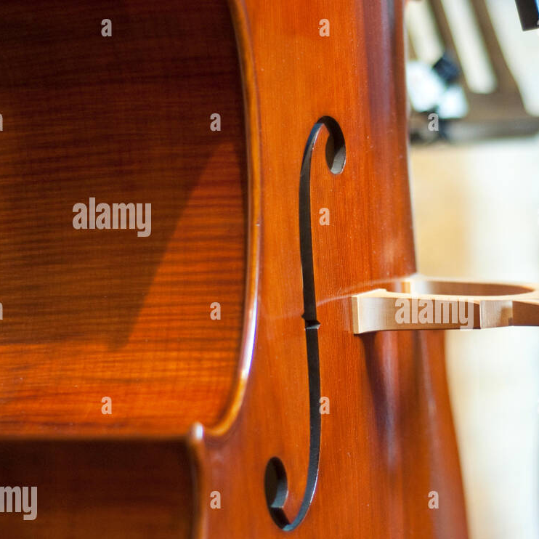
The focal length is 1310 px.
Q1. How much does the f-hole at (310, 330) measure along its longest side (cm)?
A1. 13.7

Q2. Along the viewing direction, how far away is the f-hole at (310, 330) (cm)?
A2. 43.3

